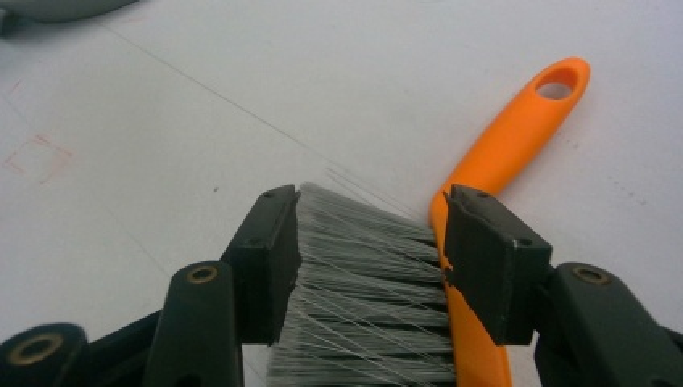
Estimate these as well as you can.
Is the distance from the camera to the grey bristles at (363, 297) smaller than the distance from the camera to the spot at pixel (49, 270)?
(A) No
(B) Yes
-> B
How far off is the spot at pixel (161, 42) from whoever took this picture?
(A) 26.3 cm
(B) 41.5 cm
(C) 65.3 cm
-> A
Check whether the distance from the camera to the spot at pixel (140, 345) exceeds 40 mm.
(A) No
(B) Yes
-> B
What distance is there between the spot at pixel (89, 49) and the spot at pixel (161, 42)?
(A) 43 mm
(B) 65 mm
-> B
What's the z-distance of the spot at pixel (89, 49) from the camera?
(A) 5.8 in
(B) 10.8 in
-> B
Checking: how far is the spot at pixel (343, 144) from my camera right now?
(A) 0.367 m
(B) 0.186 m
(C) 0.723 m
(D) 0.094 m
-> B
